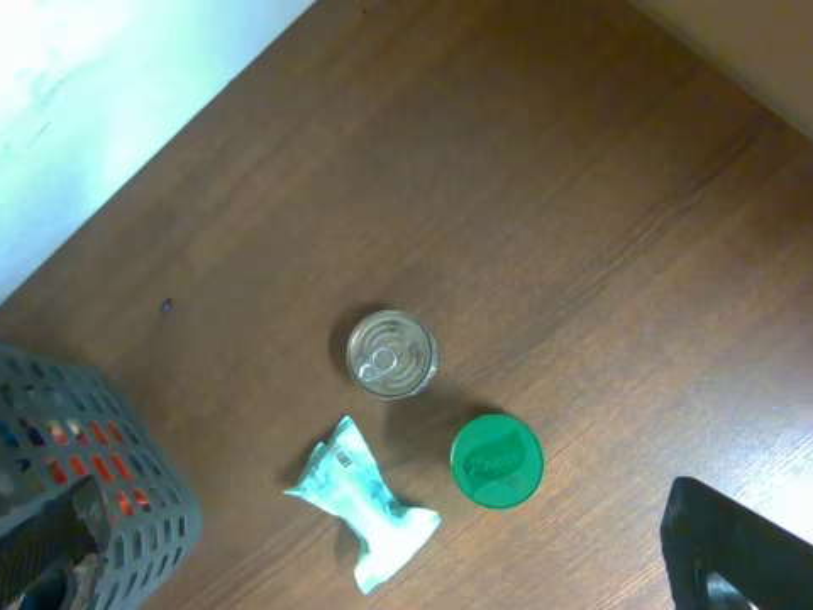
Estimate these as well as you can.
Question: Always grabbing the leftmost remaining item in view, which of the green-lidded jar or the crumpled mint-green pouch gets picked second?
A) the green-lidded jar
B) the crumpled mint-green pouch
Answer: A

Question: Counting objects from the left edge of the photo, would the green-lidded jar be counted before the crumpled mint-green pouch?
A) no
B) yes
Answer: A

